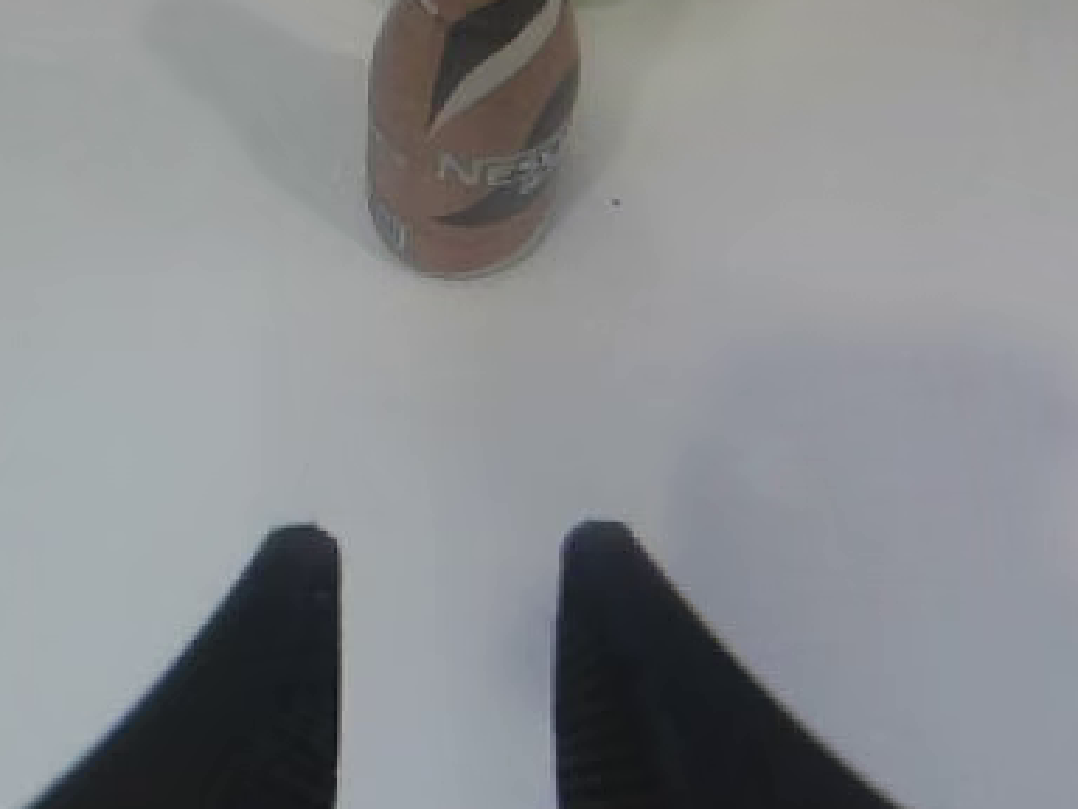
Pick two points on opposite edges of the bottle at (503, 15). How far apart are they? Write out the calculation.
True span ≈ 4.7 cm
Edge pixels: (387, 11), (570, 18)
Span in pixels = √((570 - 387)² + (18 - 11)²) = 183 px
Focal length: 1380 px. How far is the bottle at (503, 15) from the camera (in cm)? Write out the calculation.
Depth = focal length · true span / span in pixels = 1380 · 4.7 / 183 = 35.4 cm
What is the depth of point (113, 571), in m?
0.373
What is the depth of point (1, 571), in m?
0.371
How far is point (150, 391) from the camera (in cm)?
40.0
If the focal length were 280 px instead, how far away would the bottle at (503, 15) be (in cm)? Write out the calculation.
Depth = focal length · true span / span in pixels = 280 · 4.7 / 183 = 7.2 cm
